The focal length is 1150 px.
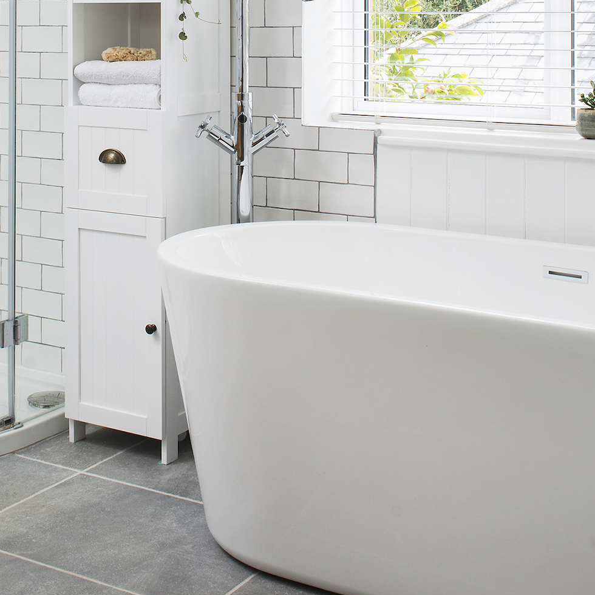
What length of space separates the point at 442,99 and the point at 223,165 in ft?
2.37

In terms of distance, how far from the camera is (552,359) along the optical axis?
2.25 meters

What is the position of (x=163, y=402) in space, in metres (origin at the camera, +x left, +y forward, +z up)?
(0.41, 3.47, -0.32)

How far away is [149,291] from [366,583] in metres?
1.22

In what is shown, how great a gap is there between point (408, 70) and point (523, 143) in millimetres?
540

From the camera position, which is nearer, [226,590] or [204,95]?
[226,590]

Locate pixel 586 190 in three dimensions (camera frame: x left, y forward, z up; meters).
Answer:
(-0.78, 3.19, 0.29)

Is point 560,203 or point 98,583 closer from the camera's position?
point 98,583

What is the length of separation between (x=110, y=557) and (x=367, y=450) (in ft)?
2.53

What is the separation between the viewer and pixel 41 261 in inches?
144

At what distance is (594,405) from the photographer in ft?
7.34

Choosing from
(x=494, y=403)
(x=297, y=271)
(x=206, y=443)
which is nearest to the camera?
(x=494, y=403)

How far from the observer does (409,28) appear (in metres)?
3.68

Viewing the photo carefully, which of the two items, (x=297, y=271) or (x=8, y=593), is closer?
(x=8, y=593)

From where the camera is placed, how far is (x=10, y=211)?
3.60 m

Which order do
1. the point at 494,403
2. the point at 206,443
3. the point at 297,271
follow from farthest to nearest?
the point at 297,271 > the point at 206,443 > the point at 494,403

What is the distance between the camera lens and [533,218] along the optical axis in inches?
129

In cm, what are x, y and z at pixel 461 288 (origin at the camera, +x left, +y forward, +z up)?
(-45, 324, 2)

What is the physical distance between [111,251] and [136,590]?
3.92 ft

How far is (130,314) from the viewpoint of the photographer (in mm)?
3514

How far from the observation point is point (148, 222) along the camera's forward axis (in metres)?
3.43

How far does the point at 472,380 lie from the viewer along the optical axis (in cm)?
235

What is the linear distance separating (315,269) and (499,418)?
44.8 inches
